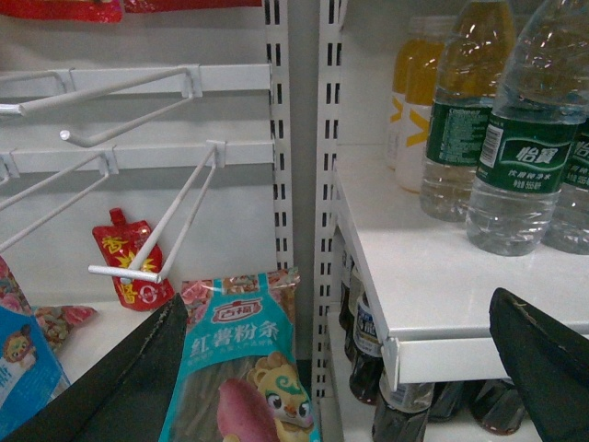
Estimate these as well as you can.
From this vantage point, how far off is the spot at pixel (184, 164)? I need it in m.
0.508 meters.
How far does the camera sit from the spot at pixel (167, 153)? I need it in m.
0.497 meters.
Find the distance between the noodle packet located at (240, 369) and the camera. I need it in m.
0.461 meters.
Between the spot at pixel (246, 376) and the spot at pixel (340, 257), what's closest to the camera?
The spot at pixel (246, 376).
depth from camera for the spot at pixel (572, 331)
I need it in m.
0.081 meters.
